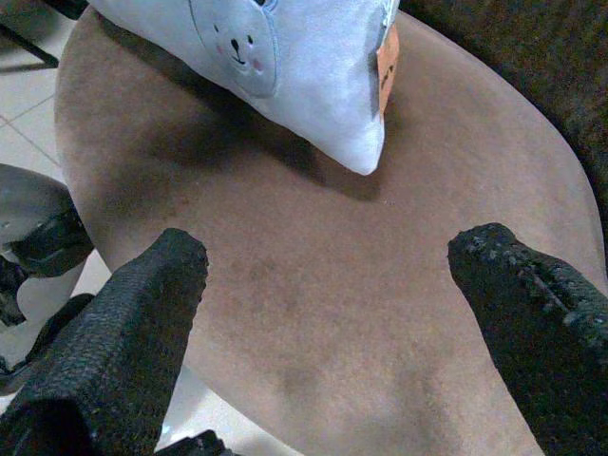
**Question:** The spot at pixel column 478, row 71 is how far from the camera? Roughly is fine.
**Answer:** 47 cm.

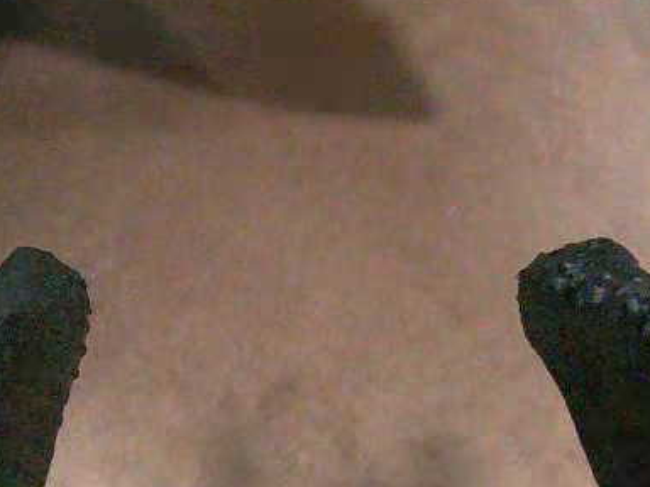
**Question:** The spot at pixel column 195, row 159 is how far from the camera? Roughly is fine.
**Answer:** 30 cm.

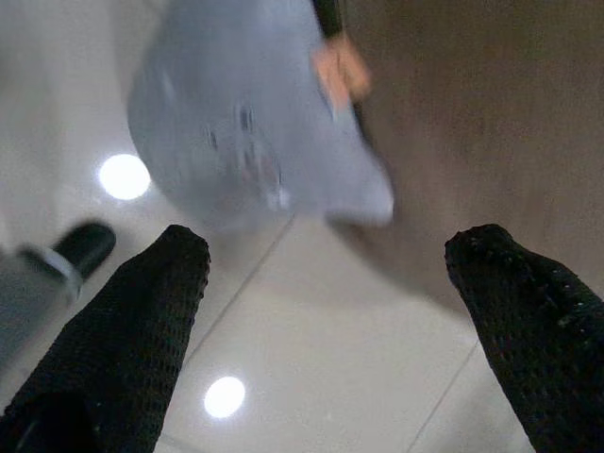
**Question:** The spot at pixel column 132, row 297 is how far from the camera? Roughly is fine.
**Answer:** 7 cm.

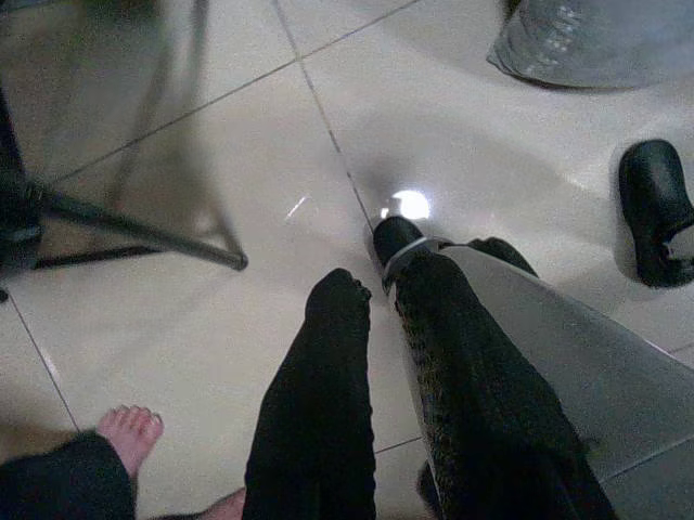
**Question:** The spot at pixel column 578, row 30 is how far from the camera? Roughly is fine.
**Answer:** 44 cm.

